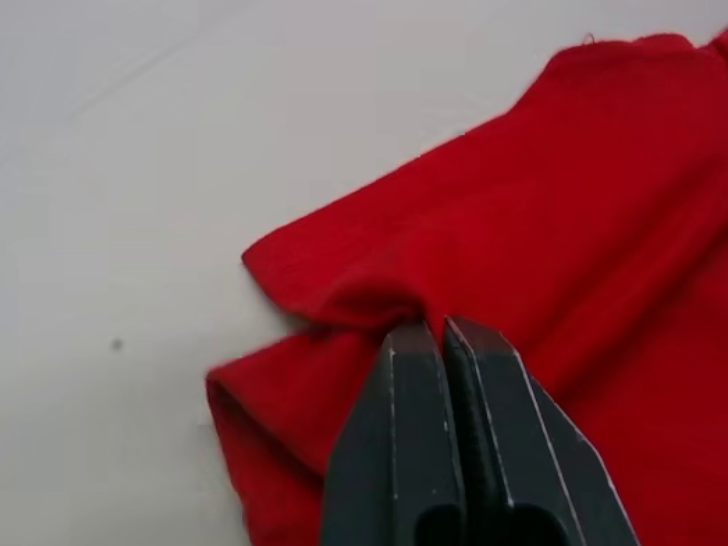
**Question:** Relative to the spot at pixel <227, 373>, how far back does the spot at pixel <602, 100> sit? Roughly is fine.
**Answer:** 4 centimetres

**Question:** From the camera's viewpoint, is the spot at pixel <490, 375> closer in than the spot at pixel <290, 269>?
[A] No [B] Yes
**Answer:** B

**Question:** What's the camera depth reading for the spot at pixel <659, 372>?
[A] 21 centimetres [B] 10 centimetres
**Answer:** B

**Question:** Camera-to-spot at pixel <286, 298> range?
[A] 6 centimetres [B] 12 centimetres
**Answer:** B

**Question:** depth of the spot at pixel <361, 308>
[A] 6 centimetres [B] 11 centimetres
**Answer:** B

